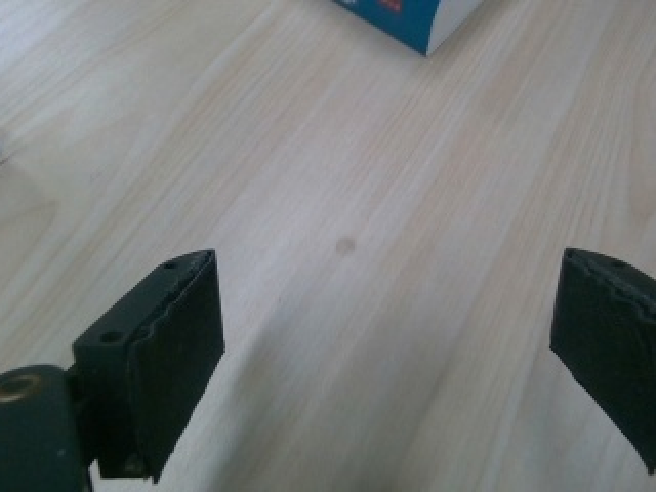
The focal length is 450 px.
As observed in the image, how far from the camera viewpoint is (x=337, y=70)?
168mm

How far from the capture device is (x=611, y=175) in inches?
6.04

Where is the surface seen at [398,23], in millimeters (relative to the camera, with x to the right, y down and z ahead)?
(27, -85, 169)

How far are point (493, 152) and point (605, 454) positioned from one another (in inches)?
3.92

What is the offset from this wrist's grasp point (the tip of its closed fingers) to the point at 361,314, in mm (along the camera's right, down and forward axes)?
(-4, 13, 20)

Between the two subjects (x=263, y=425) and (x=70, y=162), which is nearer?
(x=263, y=425)

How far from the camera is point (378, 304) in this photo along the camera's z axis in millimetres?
134

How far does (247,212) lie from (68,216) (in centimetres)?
5.6

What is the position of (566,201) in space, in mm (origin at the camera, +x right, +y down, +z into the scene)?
(82, -15, 149)

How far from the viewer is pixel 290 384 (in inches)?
4.94

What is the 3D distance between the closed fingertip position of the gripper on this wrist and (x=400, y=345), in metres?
0.028

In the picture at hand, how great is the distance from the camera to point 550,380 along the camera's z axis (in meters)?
0.126

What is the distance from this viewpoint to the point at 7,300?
0.133m

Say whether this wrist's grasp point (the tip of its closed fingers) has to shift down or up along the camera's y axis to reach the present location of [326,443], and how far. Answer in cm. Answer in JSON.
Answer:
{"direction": "down", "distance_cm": 4.6}

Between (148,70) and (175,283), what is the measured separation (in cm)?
11.9

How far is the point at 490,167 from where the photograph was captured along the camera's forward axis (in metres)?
0.154

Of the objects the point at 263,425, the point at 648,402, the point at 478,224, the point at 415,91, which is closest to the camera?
the point at 648,402

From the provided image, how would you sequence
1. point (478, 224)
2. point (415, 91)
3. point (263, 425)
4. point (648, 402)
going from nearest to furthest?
point (648, 402) → point (263, 425) → point (478, 224) → point (415, 91)

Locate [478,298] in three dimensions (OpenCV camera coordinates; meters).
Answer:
(0.046, 0.016, 0.135)

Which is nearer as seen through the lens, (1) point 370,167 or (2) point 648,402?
(2) point 648,402

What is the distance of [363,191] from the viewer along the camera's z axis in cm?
14.9

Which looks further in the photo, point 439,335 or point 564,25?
point 564,25

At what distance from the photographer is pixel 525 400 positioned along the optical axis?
12.4cm

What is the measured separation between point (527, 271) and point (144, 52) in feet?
0.520

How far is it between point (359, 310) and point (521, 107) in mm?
100

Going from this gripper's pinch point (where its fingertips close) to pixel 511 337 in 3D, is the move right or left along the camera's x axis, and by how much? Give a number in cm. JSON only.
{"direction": "right", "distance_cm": 4.1}

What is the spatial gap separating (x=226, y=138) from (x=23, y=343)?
0.286 feet
